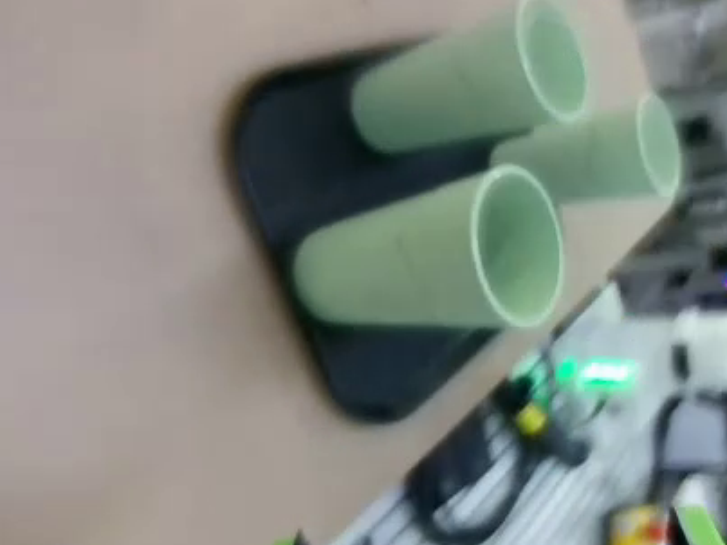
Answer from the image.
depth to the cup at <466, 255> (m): 0.322
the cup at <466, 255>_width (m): 0.073
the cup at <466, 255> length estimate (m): 0.167
